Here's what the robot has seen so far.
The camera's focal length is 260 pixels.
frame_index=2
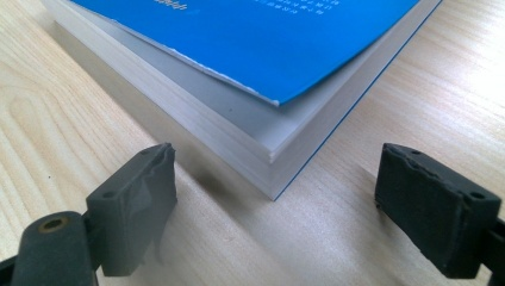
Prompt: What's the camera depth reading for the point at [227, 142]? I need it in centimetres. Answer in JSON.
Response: {"value_cm": 9.4}

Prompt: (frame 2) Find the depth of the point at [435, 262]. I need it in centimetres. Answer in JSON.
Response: {"value_cm": 6.7}

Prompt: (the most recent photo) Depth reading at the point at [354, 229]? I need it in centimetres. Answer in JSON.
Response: {"value_cm": 9.7}

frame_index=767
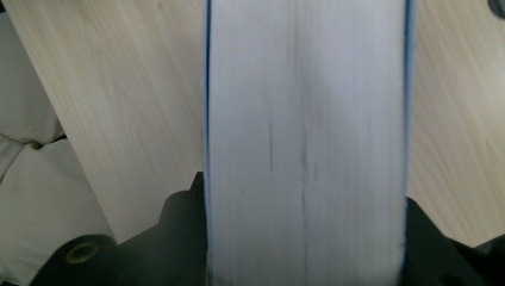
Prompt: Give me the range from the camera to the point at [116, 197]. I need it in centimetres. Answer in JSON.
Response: {"value_cm": 28.7}

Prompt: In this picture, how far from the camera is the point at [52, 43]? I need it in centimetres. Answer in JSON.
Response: {"value_cm": 27.7}

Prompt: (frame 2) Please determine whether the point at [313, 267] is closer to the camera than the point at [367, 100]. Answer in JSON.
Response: {"value": true}

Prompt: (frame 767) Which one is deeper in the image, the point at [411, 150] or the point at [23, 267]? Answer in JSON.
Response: {"value": "point at [23, 267]"}

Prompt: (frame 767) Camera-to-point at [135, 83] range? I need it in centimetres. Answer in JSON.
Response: {"value_cm": 28.3}

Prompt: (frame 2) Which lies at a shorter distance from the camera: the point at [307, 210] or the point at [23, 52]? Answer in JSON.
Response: {"value": "point at [307, 210]"}

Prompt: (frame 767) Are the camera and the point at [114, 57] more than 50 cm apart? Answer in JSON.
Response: {"value": false}

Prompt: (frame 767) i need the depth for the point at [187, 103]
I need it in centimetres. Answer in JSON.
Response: {"value_cm": 28.6}

